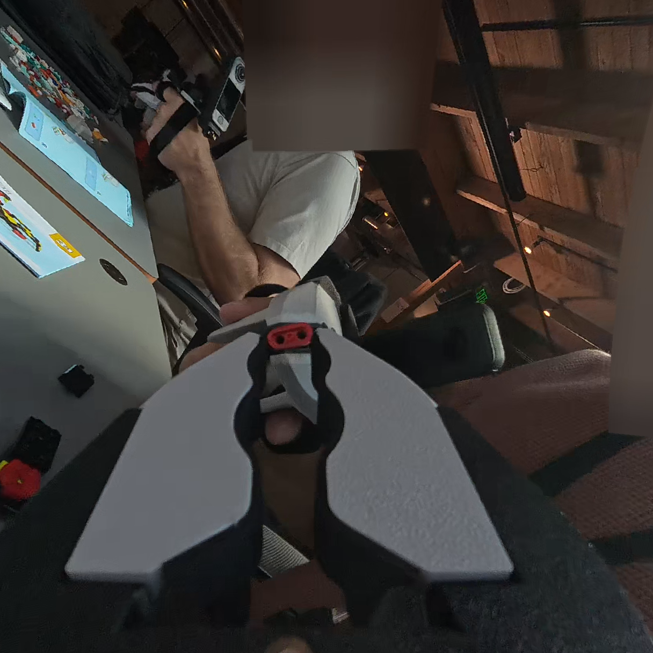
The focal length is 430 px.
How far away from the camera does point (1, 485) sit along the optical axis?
146 millimetres

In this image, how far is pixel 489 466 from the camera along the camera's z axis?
81mm

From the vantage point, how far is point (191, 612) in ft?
0.171

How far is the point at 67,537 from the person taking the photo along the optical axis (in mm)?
61

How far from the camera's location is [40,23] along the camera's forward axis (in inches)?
41.17

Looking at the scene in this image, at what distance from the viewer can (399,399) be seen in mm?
97

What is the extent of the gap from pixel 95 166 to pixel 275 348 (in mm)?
605

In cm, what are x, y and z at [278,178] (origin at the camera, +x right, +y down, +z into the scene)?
(-9.2, -25.5, 79.4)

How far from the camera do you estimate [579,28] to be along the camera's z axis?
11.087 ft

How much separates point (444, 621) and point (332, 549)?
1.9 centimetres

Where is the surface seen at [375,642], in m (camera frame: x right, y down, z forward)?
(0.006, 0.038, 0.048)

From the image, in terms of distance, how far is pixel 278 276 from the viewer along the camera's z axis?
758 millimetres

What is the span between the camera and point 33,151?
49.1cm

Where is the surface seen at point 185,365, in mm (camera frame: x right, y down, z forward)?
(-85, 26, 247)
